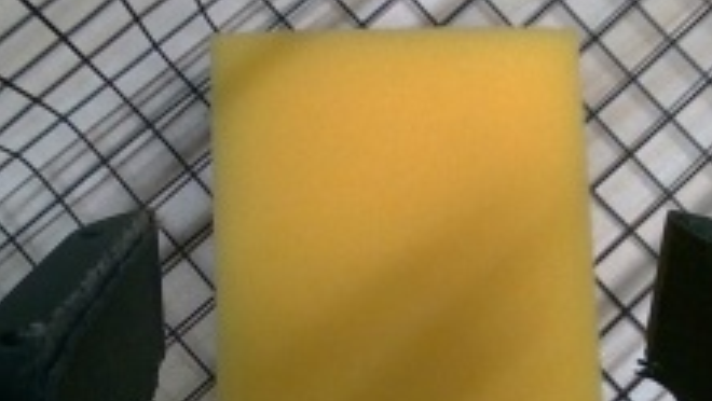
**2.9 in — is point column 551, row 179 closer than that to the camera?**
no

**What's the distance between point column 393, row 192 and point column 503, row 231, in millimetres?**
21

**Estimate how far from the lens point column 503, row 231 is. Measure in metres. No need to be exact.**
0.13

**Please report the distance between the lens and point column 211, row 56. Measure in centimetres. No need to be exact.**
13

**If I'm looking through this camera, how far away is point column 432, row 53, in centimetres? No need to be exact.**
13

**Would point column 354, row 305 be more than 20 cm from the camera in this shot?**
no

